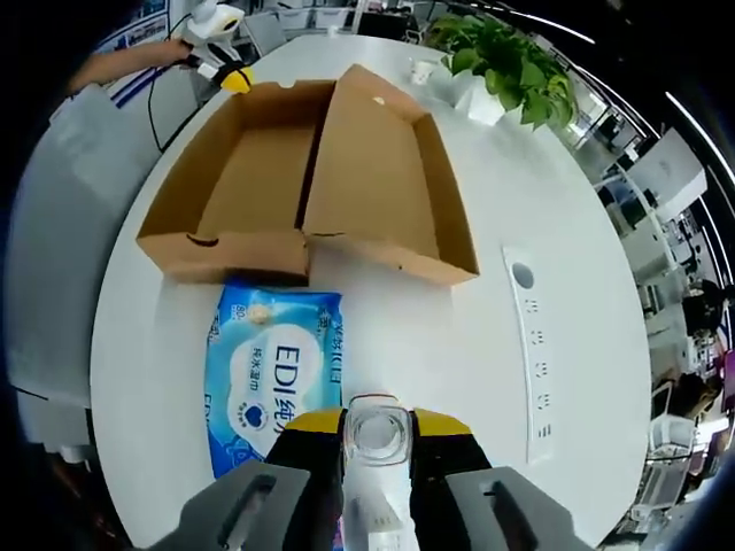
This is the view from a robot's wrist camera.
Between the blue wet-wipe pack at x=272, y=373 and the surface at x=562, y=381, the object deeper in the scene is the surface at x=562, y=381.
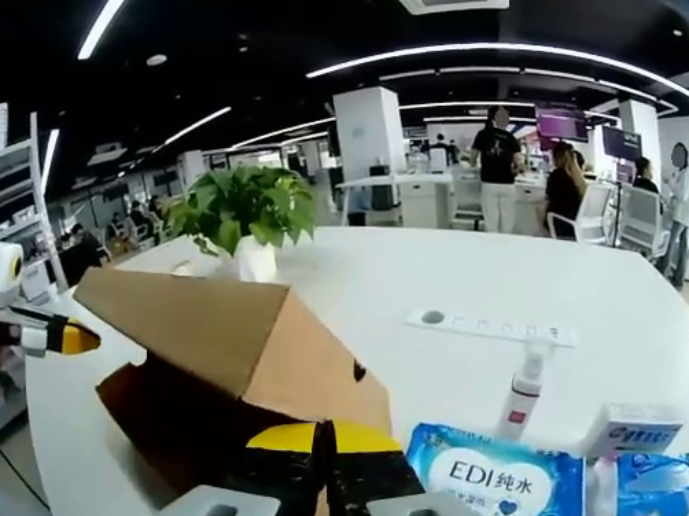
Between the small spray bottle at x=522, y=390 and the surface at x=286, y=37, the object deeper in the scene is the surface at x=286, y=37.
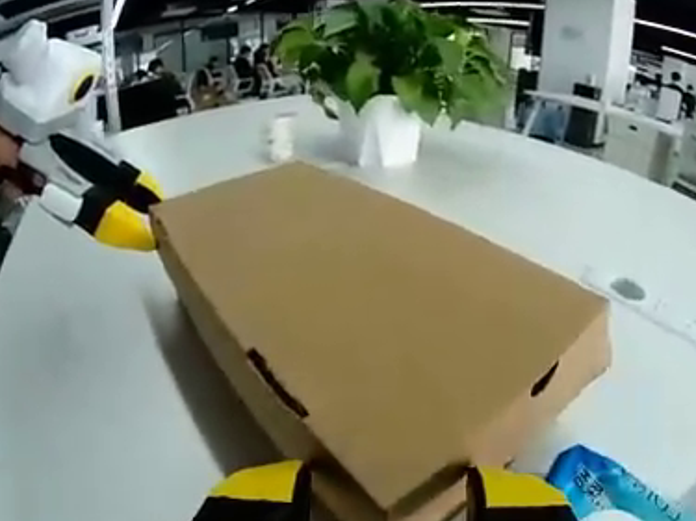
Between the box at x=372, y=325 and the white pot at x=390, y=112, the object deeper in the scene is the white pot.
